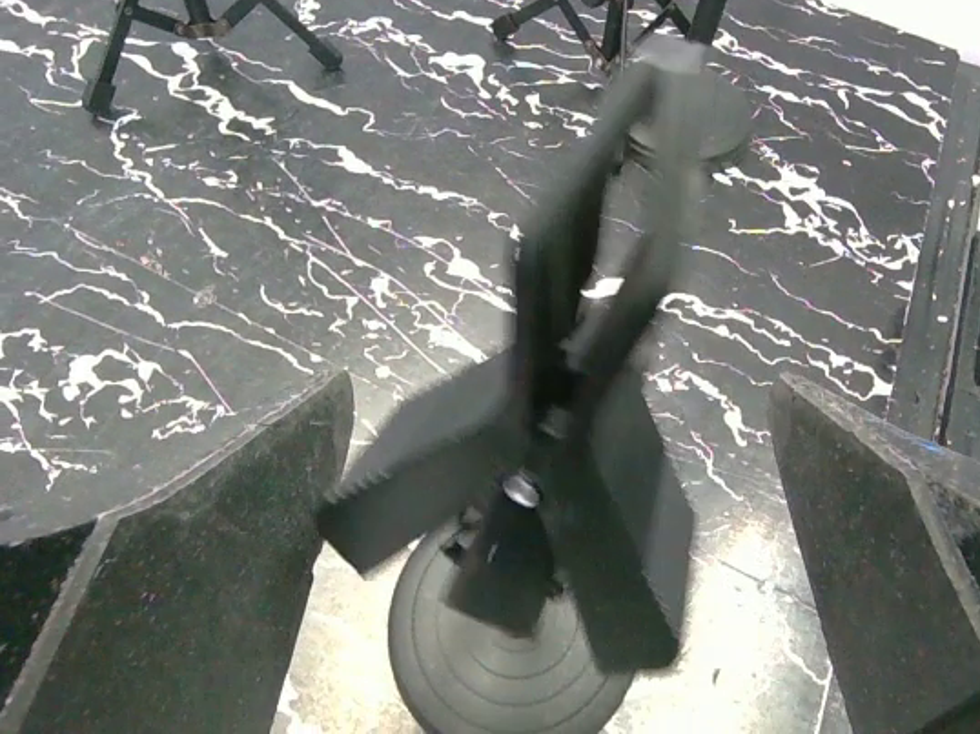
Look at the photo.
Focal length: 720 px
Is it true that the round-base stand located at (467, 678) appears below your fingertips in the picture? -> yes
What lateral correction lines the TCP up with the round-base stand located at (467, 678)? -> 1.6in left
